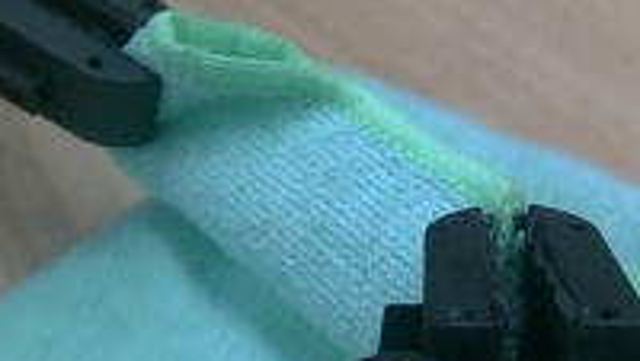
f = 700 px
### need distance the spot at pixel (x=628, y=39) to the spot at pixel (x=148, y=314)
[centimeters] No need to be exact.
17 cm

### Is the spot at pixel (x=132, y=151) nearer than 26 cm to the camera or not?
yes

### I'd like the distance from the camera to the spot at pixel (x=628, y=206). [centimeters] No need to be exact.
12 cm

### What's the depth to the spot at pixel (x=148, y=314)? [centimeters] No need to be exact.
17 cm

### Measure the spot at pixel (x=491, y=298) to the spot at pixel (x=628, y=206), straight line. [centimeters] No need to be exact.
6 cm

